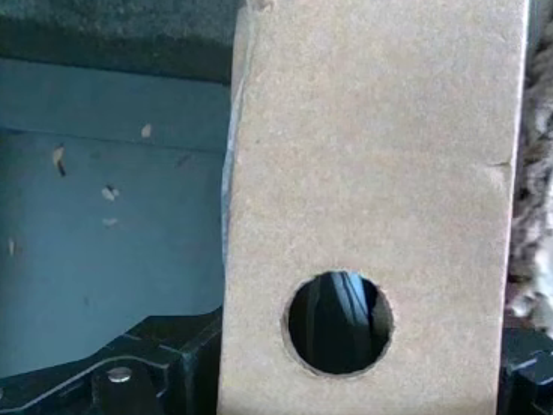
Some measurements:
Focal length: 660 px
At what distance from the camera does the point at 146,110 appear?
39.2 cm from the camera.

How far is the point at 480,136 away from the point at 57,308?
About 34.0 cm apart.

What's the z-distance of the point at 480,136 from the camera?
Looks like 11.6 cm.

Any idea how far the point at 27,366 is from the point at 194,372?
The distance is about 32.0 cm.

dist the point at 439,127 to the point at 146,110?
29.7 cm or so.

